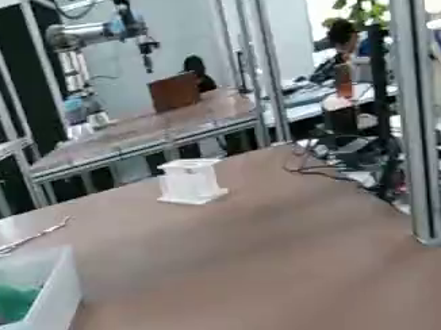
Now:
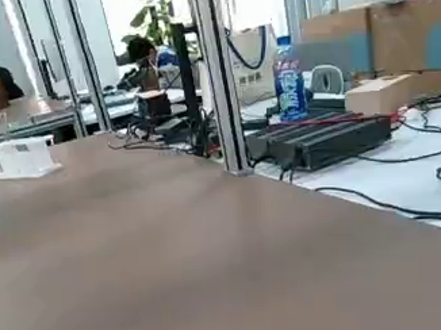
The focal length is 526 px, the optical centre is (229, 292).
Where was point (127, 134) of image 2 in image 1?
[306, 150]
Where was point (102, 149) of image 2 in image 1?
[275, 170]
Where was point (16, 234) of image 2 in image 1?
[152, 297]
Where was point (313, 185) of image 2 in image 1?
out of view
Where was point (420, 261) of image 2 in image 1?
out of view
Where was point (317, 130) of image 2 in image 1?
out of view
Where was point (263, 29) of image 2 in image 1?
out of view
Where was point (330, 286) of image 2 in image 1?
out of view
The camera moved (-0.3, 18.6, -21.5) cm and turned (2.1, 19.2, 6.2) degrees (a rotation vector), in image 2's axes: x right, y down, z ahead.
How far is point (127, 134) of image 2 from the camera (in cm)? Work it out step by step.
Same point in image 1: (306, 150)
Lens distortion: small
Without the rotation = (306, 150) rotated by (-2.1, -19.2, -6.2) degrees = (113, 171)
Shift in y = 171 - 134 = 37 px
Pixels from centre = 171 - 292 = -121 px
Depth = (focal length * move down - pixels from centre * move ahead) / shift = (526 * 18.6 - (-121) * (-21.5)) / 37 = (9783.6 - 2601.5) / 37 = 7182.1 / 37 = 194.1 cm
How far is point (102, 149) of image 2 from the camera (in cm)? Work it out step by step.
Same point in image 1: (275, 170)
Lens distortion: small
Without the rotation = (275, 170) rotated by (-2.1, -19.2, -6.2) degrees = (84, 192)
Shift in y = 192 - 149 = 43 px
Pixels from centre = 192 - 292 = -100 px
Depth = (focal length * move down - pixels from centre * move ahead) / shift = (526 * 18.6 - (-100) * (-21.5)) / 43 = (9783.6 - 2150) / 43 = 7633.6 / 43 = 177.5 cm
